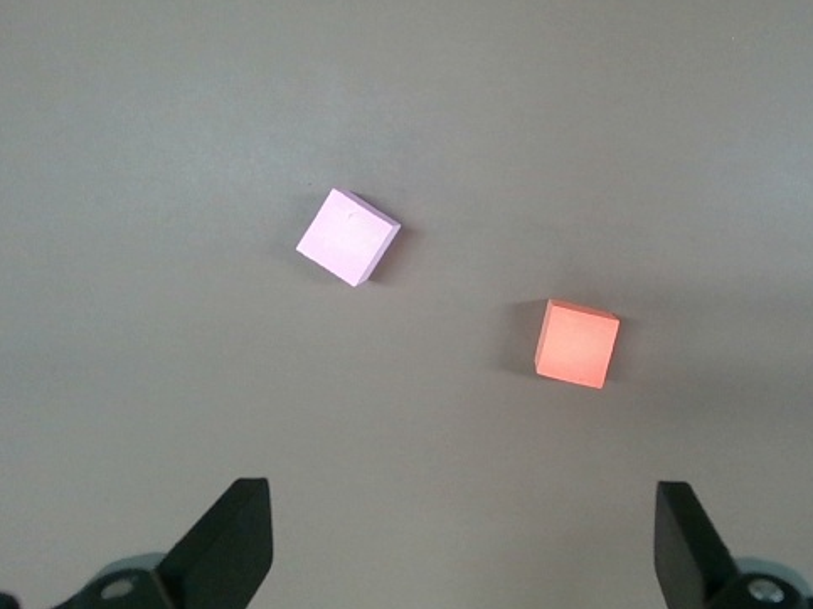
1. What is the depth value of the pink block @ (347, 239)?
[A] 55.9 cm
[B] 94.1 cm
A
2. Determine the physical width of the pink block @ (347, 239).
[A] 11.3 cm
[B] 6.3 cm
B
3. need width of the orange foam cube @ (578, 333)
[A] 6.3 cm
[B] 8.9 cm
A
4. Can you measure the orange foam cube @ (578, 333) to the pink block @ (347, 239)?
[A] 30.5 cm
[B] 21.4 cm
B
